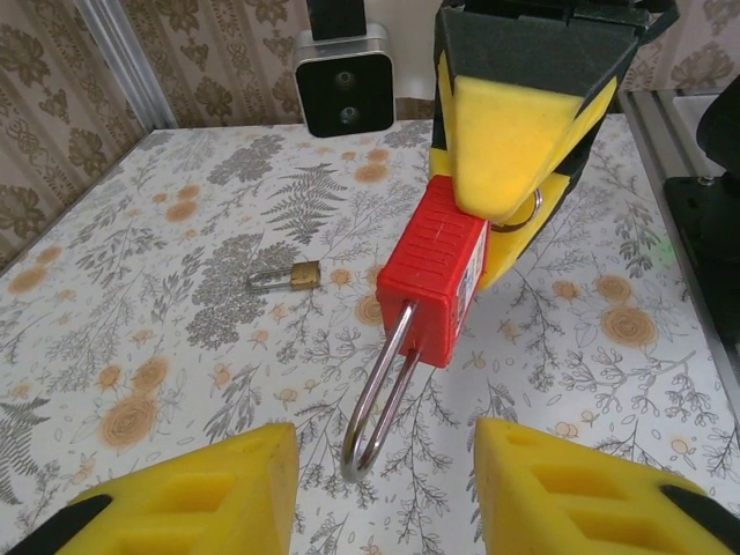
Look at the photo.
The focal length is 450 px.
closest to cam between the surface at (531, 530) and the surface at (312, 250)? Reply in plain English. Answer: Of the two, the surface at (531, 530) and the surface at (312, 250), the one nearest the camera is the surface at (531, 530).
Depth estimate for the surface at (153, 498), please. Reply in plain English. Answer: The image puts the surface at (153, 498) at a depth of 65 millimeters.
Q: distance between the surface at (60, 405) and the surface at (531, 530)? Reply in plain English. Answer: The straight-line distance between the surface at (60, 405) and the surface at (531, 530) is 431 millimeters.
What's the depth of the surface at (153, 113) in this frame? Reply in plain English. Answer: The surface at (153, 113) appears at a camera distance of 758 millimeters.
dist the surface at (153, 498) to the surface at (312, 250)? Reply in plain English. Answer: distance from the surface at (153, 498) to the surface at (312, 250) is roughly 408 millimeters
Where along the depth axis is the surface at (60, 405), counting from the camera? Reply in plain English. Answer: Along the camera's viewing axis, the surface at (60, 405) is 374 millimeters out.
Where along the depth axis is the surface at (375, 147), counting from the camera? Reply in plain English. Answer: From the lens, the surface at (375, 147) is about 597 millimeters away.
